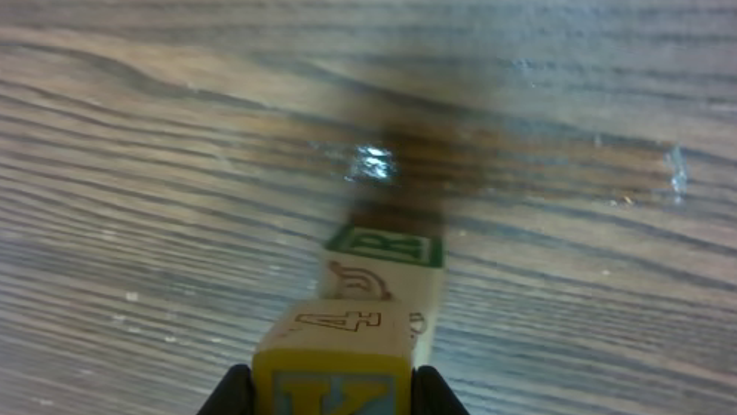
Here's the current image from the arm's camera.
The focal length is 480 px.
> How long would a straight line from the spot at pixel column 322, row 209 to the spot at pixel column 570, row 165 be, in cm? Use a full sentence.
Between the spot at pixel column 322, row 209 and the spot at pixel column 570, row 165, the distance is 7.1cm.
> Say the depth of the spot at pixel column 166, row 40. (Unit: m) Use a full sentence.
The z-distance from the camera to the spot at pixel column 166, row 40 is 0.144m.
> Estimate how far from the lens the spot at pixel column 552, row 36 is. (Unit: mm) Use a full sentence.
Seen from the camera, the spot at pixel column 552, row 36 lies at a depth of 128mm.
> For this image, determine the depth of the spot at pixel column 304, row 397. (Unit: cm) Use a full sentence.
Along the camera's viewing axis, the spot at pixel column 304, row 397 is 7.9cm out.
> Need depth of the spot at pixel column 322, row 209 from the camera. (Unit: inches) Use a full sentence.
Along the camera's viewing axis, the spot at pixel column 322, row 209 is 5.8in out.
